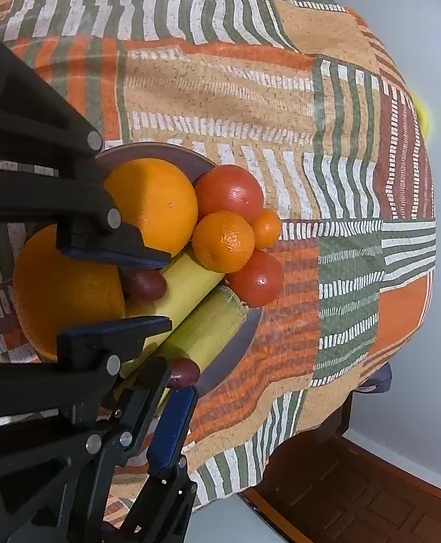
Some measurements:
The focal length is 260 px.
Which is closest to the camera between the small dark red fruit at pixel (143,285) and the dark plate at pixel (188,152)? the small dark red fruit
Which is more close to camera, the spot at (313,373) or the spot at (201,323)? the spot at (201,323)
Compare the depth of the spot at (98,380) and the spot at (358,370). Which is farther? the spot at (358,370)
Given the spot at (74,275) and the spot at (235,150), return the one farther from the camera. the spot at (235,150)
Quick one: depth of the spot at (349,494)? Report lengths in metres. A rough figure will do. 1.13 m
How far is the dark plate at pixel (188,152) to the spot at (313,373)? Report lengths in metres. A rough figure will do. 0.29 m
